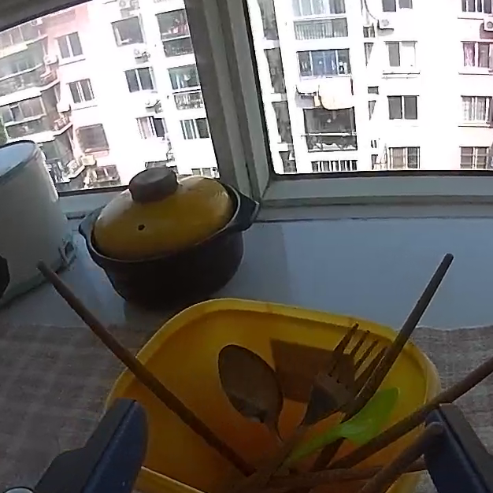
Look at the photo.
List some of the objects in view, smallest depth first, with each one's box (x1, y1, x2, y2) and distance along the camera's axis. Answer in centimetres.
1. wooden chopstick: [267, 461, 426, 490], 22.0 cm
2. green plastic utensil: [282, 387, 398, 467], 22.1 cm
3. wooden chopstick: [37, 261, 254, 476], 22.7 cm
4. wooden fork: [302, 324, 387, 425], 24.4 cm
5. wooden spoon: [217, 344, 284, 438], 27.8 cm
6. black pot yellow lid: [92, 167, 234, 260], 45.1 cm

